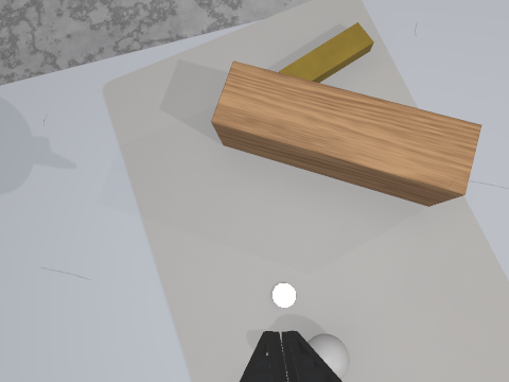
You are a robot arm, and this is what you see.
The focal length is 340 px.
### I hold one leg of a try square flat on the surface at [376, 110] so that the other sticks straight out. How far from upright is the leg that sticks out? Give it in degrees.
0 degrees

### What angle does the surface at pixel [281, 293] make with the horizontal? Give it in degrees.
0 degrees

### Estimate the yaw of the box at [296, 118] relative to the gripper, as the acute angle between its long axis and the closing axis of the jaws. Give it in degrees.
19 degrees

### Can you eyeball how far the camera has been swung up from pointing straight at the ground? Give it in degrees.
11 degrees

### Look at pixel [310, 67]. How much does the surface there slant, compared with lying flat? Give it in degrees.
0 degrees

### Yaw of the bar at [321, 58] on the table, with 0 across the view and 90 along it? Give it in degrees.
32 degrees

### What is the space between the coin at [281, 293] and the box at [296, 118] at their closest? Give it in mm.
98mm

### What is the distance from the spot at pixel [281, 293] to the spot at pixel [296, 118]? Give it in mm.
143mm

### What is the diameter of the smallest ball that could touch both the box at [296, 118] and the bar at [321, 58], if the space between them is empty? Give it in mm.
10mm

